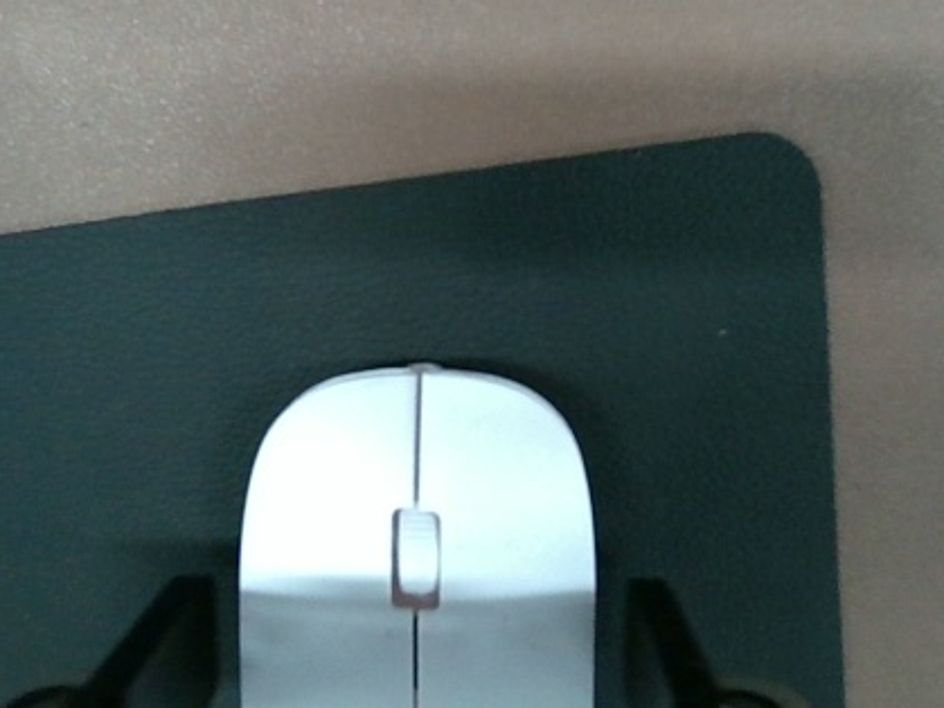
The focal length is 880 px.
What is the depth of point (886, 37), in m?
0.141
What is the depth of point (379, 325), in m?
0.150
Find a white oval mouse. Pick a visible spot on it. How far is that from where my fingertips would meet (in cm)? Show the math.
Where the fingertips would meet: pixel (418, 642), depth ≈ 16.4 cm
White oval mouse: pixel (417, 549), depth ≈ 13.6 cm
Forward = object depth − fingertip depth = 13.6 − 16.4 = -2.8 cm
Right of the fingertips ≈ 0.2 cm
Down from the fingertips ≈ -2.5 cm
Straight-line distance = √(forward² + right² + down²) = √((-2.8)² + 0.2² + (-2.5)²) = 3.8 cm
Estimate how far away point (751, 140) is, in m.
0.144
